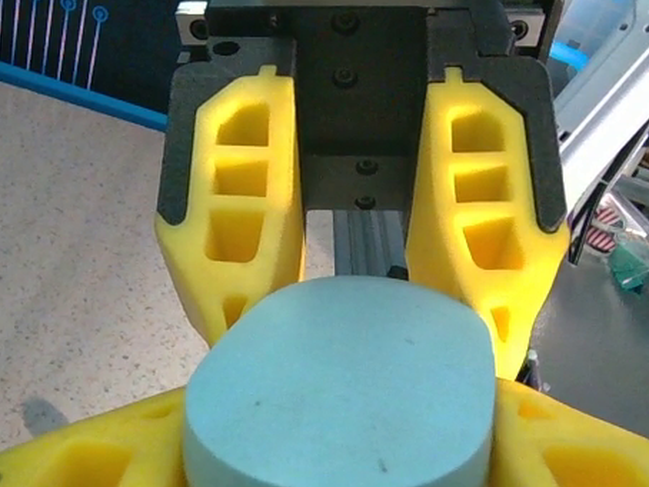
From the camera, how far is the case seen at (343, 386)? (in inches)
2.8 inches
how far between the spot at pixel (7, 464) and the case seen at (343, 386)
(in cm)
4.4 centimeters
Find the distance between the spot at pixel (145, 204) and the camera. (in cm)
52.3 centimeters
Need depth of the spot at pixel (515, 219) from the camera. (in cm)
10.2 centimeters
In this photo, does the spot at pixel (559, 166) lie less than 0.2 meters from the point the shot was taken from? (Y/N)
Y
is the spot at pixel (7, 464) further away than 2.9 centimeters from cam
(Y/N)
Y
